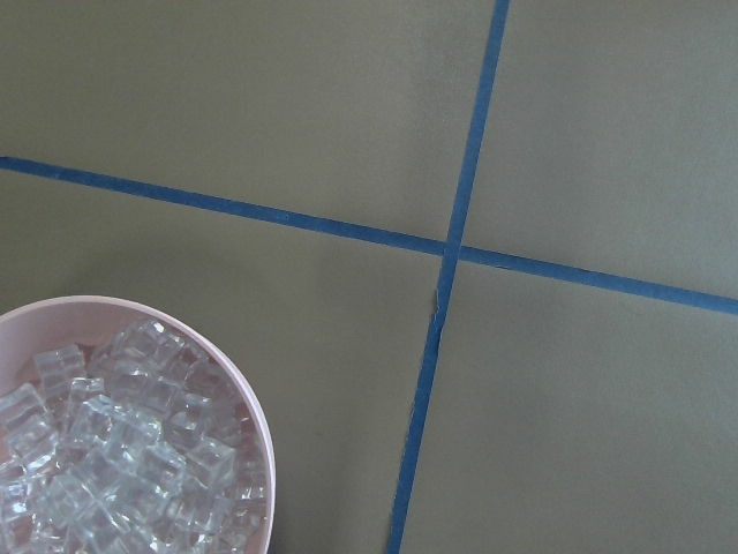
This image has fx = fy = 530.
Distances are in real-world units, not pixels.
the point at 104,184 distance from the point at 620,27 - 386 mm.
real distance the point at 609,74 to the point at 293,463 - 346 mm.
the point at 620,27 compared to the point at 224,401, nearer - The point at 224,401.
